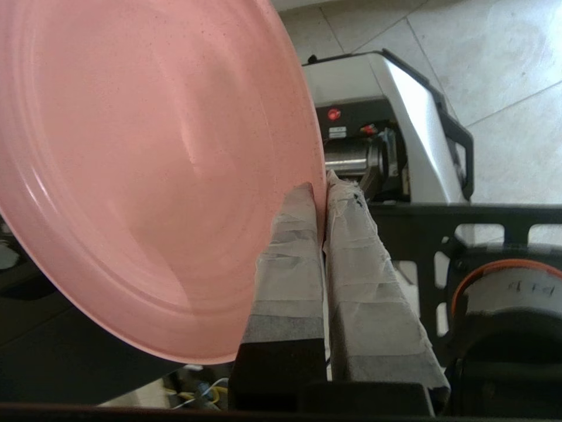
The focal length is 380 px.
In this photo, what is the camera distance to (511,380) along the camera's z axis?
191 mm

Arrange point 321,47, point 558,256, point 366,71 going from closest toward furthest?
1. point 558,256
2. point 366,71
3. point 321,47

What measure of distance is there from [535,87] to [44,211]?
3.453ft

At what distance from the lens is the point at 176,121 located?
203mm

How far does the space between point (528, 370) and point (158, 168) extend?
0.751ft

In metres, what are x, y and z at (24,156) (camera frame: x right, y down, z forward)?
(-0.142, -0.030, 0.211)

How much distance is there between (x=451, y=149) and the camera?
82.8 centimetres

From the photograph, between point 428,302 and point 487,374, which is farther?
point 428,302

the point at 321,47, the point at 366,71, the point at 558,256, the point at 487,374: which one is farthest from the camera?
the point at 321,47

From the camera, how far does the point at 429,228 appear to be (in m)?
0.306

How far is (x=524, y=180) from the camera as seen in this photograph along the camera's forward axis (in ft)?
3.216

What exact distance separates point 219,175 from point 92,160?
0.079m

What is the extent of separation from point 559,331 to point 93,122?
0.286m

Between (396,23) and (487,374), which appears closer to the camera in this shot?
(487,374)

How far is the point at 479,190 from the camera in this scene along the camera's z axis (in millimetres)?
1039

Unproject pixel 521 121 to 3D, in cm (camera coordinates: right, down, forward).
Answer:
(60.8, -22.6, 93.3)

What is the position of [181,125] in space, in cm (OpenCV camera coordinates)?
(-5.3, -4.6, 20.3)

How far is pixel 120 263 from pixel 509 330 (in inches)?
9.10

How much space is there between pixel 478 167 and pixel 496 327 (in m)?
0.921

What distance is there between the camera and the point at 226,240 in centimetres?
21.0

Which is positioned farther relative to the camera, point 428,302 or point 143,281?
point 428,302

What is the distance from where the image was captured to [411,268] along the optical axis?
1.053ft

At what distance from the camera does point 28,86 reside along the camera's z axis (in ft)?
0.653
